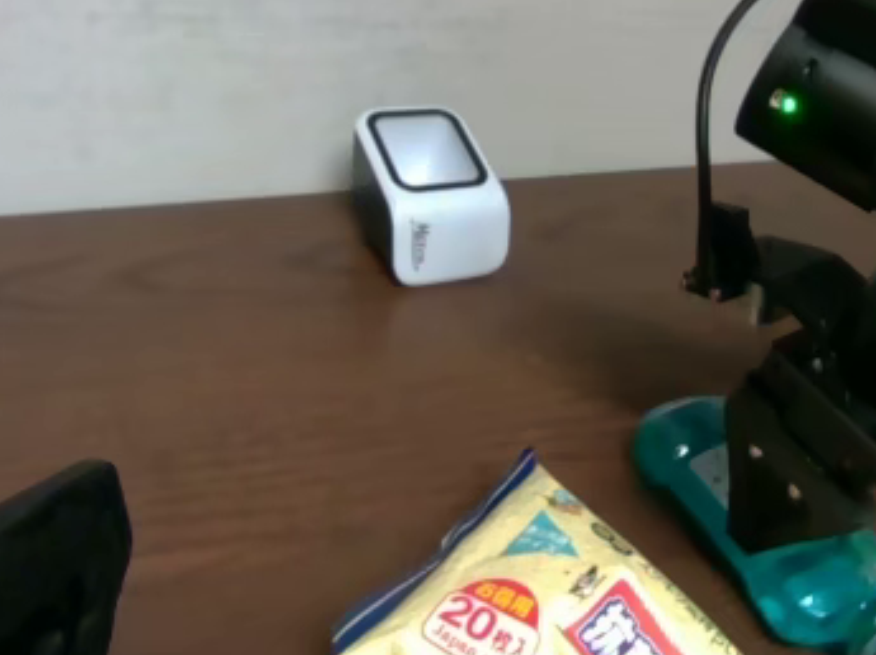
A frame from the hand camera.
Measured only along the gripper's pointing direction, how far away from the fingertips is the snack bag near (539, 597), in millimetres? 133 millimetres.
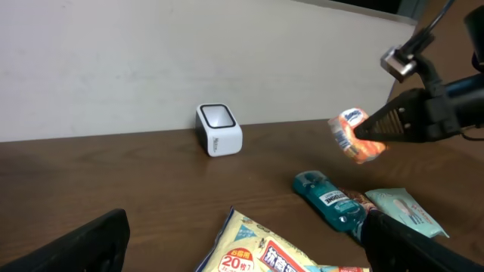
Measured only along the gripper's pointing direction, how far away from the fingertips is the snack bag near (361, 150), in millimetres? 218 millimetres.
